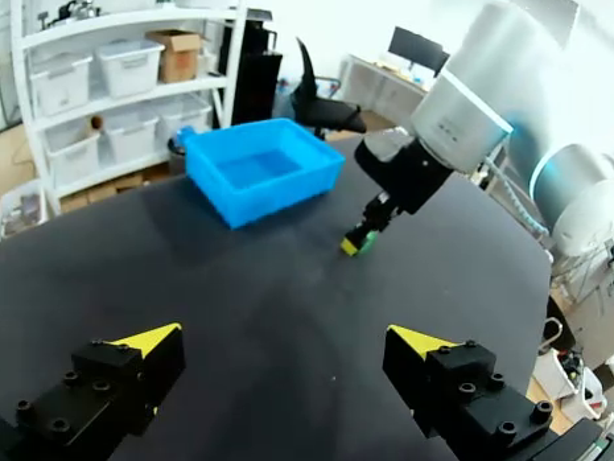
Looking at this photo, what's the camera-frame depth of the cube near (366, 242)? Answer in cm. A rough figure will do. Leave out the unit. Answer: 39
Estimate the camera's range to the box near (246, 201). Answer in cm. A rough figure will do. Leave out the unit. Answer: 37
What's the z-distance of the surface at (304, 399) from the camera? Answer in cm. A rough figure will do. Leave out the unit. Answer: 25
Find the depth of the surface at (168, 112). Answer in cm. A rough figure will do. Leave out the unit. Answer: 142
